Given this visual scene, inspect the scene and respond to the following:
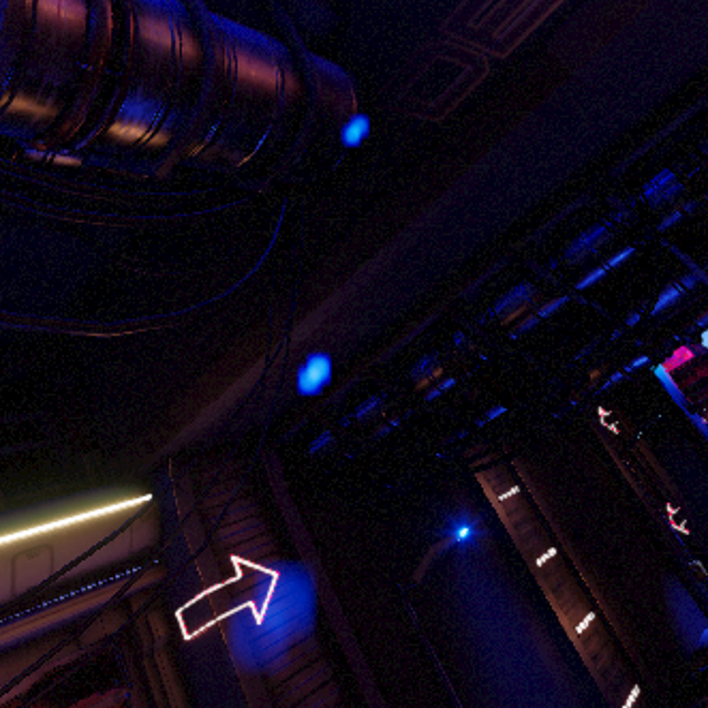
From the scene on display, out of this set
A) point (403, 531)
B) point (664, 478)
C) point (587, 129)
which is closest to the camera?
point (587, 129)

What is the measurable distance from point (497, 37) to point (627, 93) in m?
1.82

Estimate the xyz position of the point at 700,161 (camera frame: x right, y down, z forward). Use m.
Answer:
(4.96, -2.81, 9.57)

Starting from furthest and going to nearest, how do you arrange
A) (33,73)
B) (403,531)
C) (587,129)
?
(403,531)
(587,129)
(33,73)

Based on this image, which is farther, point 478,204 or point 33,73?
point 478,204

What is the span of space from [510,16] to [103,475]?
9.70 metres

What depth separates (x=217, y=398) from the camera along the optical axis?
10.3 metres

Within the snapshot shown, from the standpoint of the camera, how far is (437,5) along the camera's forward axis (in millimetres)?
7739

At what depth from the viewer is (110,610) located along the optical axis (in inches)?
452

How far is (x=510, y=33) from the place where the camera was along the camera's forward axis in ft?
23.5

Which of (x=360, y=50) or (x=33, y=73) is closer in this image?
(x=33, y=73)

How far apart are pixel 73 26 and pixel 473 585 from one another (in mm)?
14491

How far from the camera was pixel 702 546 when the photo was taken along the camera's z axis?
83.7ft

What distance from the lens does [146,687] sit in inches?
450

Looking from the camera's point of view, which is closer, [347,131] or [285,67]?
[285,67]

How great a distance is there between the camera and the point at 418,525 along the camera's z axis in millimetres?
16265

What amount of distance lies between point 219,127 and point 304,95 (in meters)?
1.26

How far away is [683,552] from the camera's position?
24639 millimetres

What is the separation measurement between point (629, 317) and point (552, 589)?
898 centimetres

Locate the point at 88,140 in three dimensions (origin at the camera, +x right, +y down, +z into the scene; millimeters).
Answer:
(-2424, -1975, 5949)

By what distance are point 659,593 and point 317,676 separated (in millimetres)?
14160

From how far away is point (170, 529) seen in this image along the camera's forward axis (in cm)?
1172

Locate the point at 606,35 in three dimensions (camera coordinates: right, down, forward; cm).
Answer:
(253, -320, 644)
